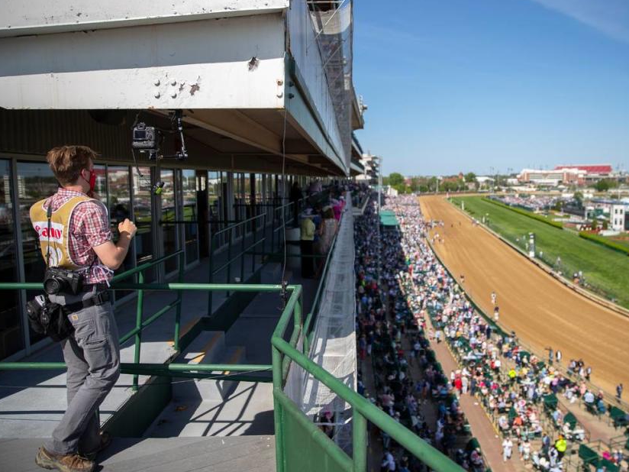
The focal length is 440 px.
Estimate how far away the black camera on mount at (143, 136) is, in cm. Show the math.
Opposite edges: (143, 122), (143, 150)
Physical size ≈ 21.7 cm
Size in pixels = 150 - 122 = 28 px
Distance from the camera = focal length × physical size / size in pixels = 440 × 21.7 / 28 = 341.0 cm
